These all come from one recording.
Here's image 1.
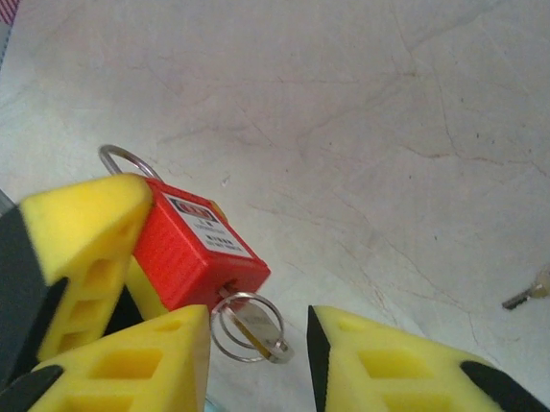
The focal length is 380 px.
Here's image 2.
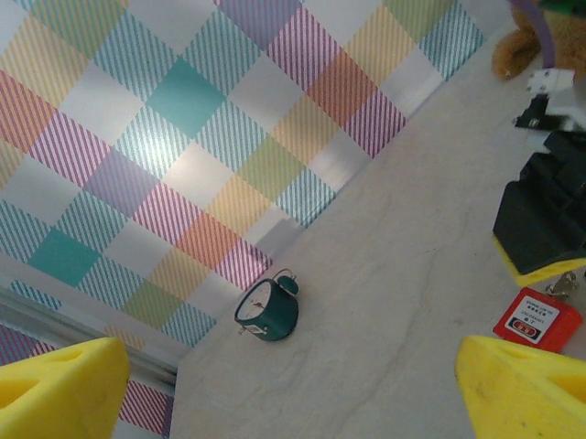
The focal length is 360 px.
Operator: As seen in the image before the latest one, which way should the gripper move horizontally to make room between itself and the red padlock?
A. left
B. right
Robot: B
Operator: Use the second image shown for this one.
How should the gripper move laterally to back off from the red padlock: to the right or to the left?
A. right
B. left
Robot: B
